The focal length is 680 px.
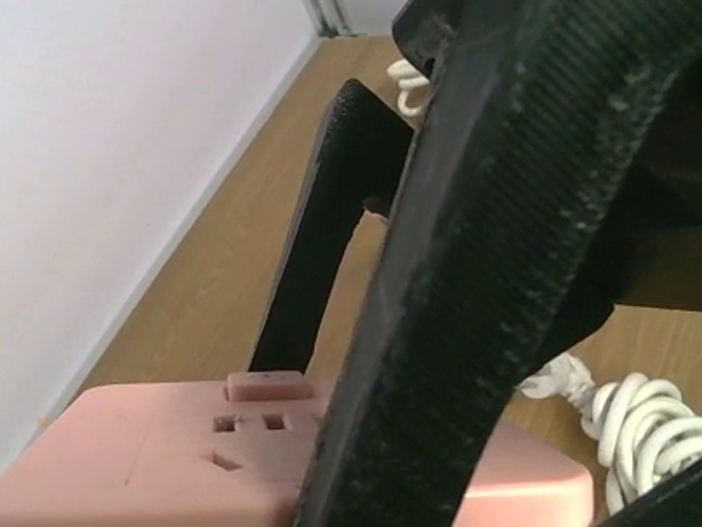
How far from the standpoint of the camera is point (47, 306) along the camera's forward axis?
0.538m

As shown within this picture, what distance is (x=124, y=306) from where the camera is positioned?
0.599 m

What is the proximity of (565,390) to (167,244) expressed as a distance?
397 millimetres

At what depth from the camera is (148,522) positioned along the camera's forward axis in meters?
0.060

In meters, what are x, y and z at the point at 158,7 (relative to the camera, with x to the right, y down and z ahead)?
(-0.165, -0.217, 0.591)

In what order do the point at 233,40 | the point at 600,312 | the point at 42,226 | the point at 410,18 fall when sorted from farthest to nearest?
1. the point at 233,40
2. the point at 42,226
3. the point at 600,312
4. the point at 410,18

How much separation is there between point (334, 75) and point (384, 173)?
597 millimetres

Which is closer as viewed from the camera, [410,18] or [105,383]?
[410,18]

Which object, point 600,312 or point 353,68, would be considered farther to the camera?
point 353,68

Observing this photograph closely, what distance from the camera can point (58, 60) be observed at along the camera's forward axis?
1.690 ft

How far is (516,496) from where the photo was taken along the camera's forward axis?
0.067m

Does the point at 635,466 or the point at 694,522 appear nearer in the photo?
the point at 694,522

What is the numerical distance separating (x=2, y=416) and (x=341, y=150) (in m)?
0.498

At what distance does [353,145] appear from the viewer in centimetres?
12.9

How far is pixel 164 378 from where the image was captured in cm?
51.6

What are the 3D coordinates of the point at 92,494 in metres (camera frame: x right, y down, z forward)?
(-0.025, 0.022, 0.062)

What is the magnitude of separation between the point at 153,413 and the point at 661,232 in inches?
3.25

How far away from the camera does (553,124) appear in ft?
0.150

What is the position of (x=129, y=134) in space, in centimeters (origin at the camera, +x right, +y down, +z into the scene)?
(-19.0, -11.0, 58.3)

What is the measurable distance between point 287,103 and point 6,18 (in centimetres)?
28.8

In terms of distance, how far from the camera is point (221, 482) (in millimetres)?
66

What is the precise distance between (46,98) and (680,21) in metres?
0.541

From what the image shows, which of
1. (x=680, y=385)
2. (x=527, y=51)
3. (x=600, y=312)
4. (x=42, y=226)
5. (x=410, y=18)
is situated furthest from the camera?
(x=42, y=226)
